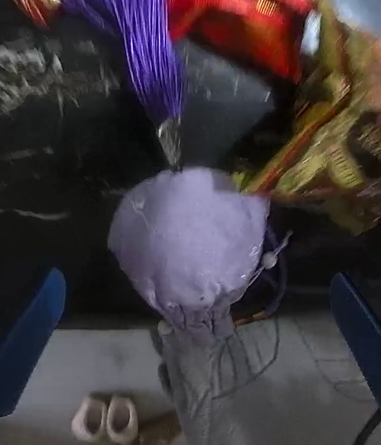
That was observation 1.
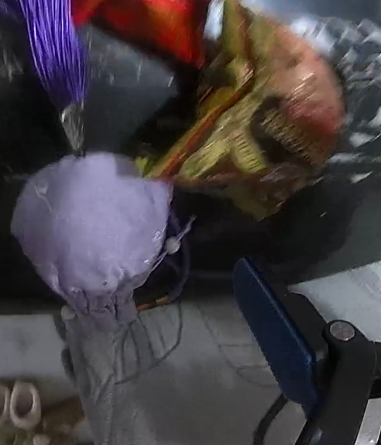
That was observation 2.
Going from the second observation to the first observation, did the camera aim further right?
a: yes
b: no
b
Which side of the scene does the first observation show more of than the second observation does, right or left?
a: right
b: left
b
